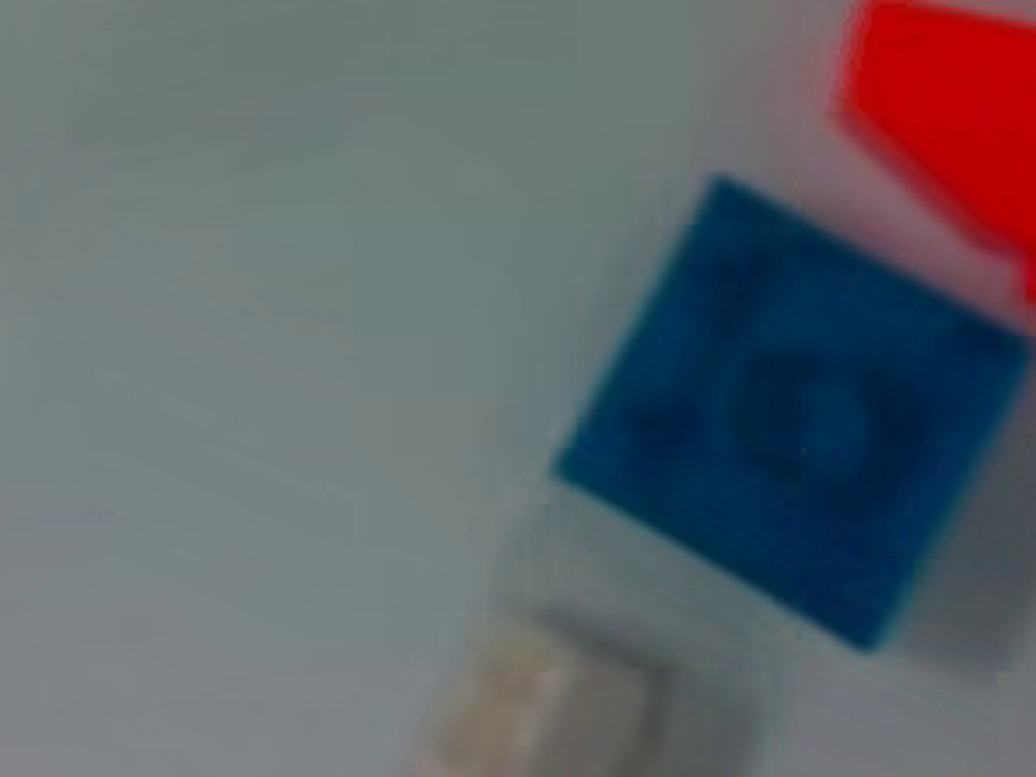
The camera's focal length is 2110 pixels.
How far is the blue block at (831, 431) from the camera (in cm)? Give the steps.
Physical span: about 3.2 cm
Edge pixels: (637, 323), (955, 500)
Apparent span = sqrt((955 - 637)^2 + (500 - 323)^2) = 364 px
Distance from the camera = focal length * physical span / apparent span = 2110 * 3.2 / 364 = 18.5 cm
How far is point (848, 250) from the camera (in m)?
0.194
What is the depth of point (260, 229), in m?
0.208
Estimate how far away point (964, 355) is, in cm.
19.2
